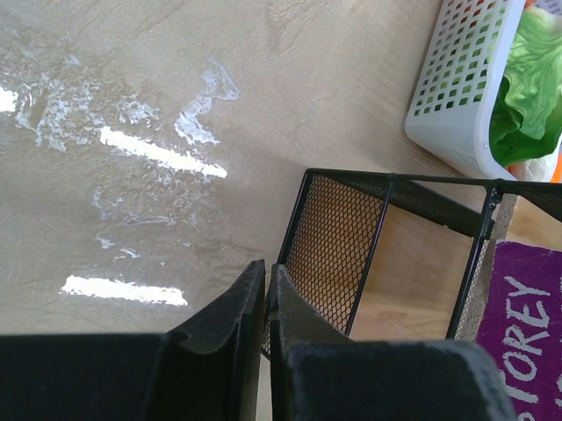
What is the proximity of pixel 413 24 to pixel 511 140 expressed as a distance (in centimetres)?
14.8

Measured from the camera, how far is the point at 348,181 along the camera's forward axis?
25.6 cm

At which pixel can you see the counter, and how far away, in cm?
(132, 105), 21.3 cm

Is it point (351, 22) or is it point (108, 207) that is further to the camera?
point (351, 22)

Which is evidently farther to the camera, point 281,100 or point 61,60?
point 281,100

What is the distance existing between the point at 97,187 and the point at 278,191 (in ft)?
0.437

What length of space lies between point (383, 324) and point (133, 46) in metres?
0.339

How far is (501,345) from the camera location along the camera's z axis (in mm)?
156

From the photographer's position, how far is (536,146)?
31.2 cm

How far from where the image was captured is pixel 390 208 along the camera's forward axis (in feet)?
1.128

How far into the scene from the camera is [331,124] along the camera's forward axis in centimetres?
30.2

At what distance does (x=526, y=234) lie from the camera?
17.6cm

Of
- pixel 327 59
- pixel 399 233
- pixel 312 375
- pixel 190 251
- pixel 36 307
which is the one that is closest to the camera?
pixel 312 375

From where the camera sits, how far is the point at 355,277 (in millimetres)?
228

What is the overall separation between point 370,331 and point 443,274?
0.130 m

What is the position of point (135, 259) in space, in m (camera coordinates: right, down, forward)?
(-0.102, 0.031, 0.230)

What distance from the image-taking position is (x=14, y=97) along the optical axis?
18.1 cm

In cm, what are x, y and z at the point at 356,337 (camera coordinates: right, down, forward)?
(7.1, 12.7, 35.0)
